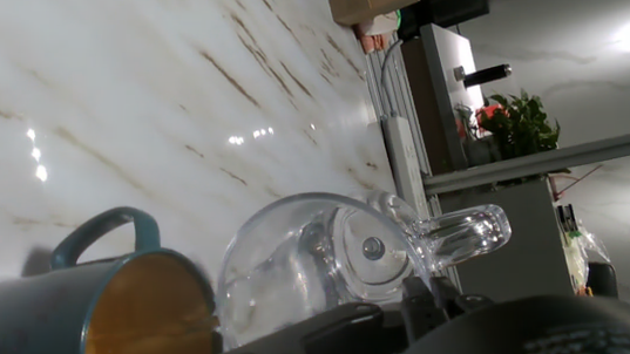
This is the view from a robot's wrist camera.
Distance of the spot at column 540, row 24 from the lens? (Unit: m)
approx. 3.351 m
Depth reading at the spot at column 114, row 104? (Unit: m)
approx. 0.380 m
Quick one: depth of the spot at column 271, row 43? (Unit: m)
approx. 0.602 m
Distance from camera to the spot at column 33, row 20: does it exceed 0.5 m?
no
Is the spot at column 615, row 171 nearer to the point the photo was taken from than the spot at column 185, row 204?
no
How far off is the spot at column 522, row 28 from the spot at column 114, row 104? (Unit: m)
approx. 3.491 m
Has the spot at column 522, row 28 got more than 2.4 m of space between it and the camera?
yes
Distance, the spot at column 271, row 43 to the spot at column 615, row 171? (Unit: m)
approx. 3.036 m
